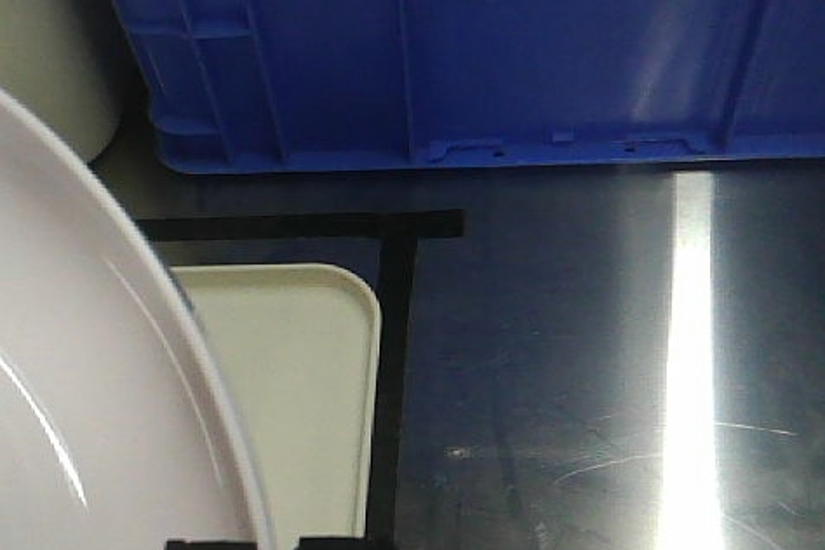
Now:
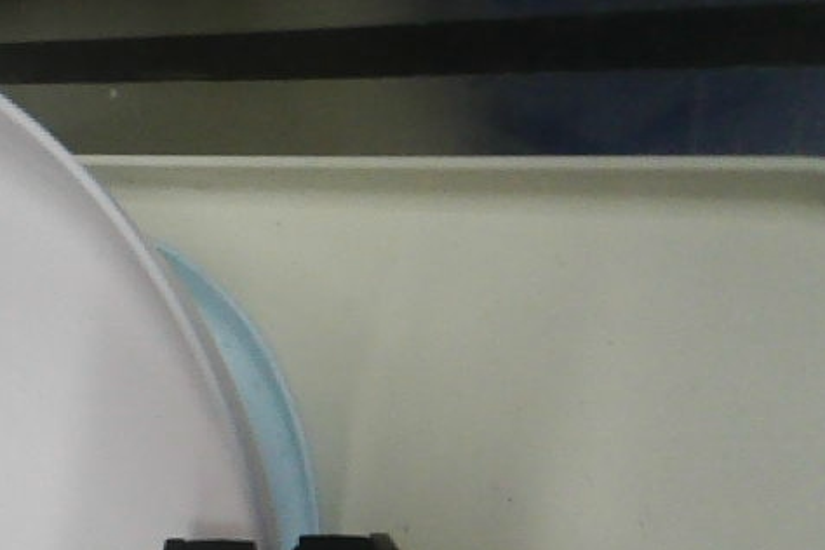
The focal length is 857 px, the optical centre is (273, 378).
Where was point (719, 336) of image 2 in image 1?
[269, 325]
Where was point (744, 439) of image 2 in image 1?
[278, 364]
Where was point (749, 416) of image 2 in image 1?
[280, 355]
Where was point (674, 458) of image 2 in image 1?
[250, 375]
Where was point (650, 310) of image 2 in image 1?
[241, 318]
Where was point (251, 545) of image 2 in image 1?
on the gripper
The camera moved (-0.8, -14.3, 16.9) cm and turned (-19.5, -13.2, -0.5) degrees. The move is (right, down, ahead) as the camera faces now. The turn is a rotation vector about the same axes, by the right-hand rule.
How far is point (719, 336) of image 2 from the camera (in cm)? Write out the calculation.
Match in image 1: (269, 325)
Lens distortion: small
With the camera's turn undone = (269, 325) rotated by (19.5, 13.2, 0.5) degrees = (482, 7)
Disparity in y = 7 - 336 = -329 px
Pixels from centre = 7 - 378 = -371 px
Depth = (focal length * move down - pixels from centre * move ahead) / disparity = (857 * (-14.3) - (-371) * 16.9) / (-329) = (-12255.1 - (-6269.9)) / (-329) = -5985.2 / (-329) = 18.2 cm
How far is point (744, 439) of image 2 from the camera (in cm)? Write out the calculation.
Match in image 1: (278, 364)
Lens distortion: small
With the camera's turn undone = (278, 364) rotated by (19.5, 13.2, 0.5) degrees = (490, 53)
Disparity in y = 53 - 439 = -386 px
Pixels from centre = 53 - 378 = -325 px
Depth = (focal length * move down - pixels from centre * move ahead) / disparity = (857 * (-14.3) - (-325) * 16.9) / (-386) = (-12255.1 - (-5492.5)) / (-386) = -6762.6 / (-386) = 17.5 cm
